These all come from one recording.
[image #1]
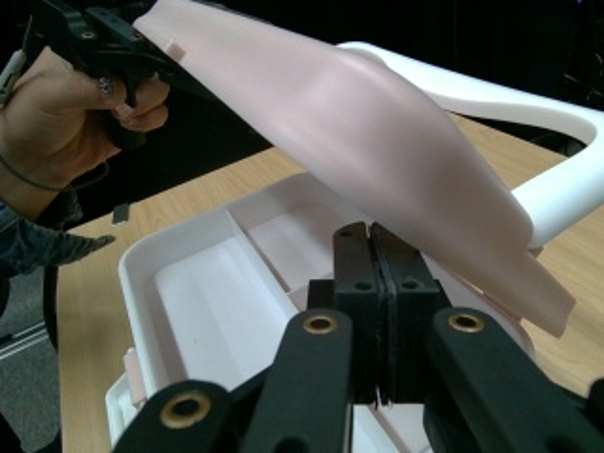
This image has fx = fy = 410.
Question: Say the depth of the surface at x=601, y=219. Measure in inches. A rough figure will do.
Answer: 16 in or so.

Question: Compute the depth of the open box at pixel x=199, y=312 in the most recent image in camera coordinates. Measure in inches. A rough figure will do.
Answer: 10 in from the camera.

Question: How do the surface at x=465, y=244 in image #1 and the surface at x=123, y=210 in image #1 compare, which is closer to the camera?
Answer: The surface at x=465, y=244 in image #1, I think.

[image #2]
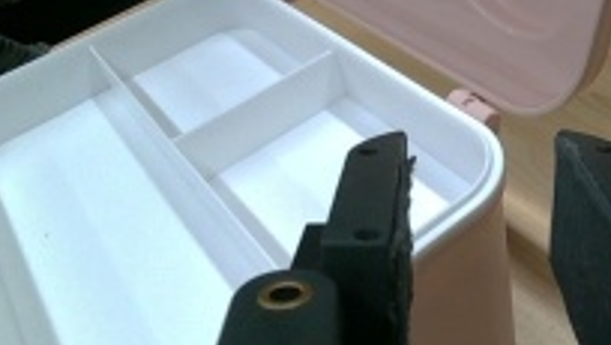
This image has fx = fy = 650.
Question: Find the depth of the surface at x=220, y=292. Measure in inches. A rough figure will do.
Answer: Depth: 9 in.

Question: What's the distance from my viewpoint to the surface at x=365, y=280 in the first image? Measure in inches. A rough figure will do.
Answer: I'd estimate 3 in.

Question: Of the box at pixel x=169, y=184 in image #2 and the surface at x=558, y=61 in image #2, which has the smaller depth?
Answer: The surface at x=558, y=61 in image #2 is the nearer one.

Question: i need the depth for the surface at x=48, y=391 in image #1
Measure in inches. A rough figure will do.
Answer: The depth is 49 in.

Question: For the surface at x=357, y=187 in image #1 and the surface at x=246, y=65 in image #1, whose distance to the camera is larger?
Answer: The surface at x=246, y=65 in image #1 lies farther out.

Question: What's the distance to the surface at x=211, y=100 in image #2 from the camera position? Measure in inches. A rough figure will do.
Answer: The depth is 12 in.

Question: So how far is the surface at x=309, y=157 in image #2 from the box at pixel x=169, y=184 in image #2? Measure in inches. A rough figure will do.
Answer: That's roughly 2 in.

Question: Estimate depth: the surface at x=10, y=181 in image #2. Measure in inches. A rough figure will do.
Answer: Maybe 12 in.

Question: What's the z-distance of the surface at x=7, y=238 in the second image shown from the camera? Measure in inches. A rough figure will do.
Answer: It's about 11 in away.

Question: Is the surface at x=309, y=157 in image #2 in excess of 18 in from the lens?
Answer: Nope.

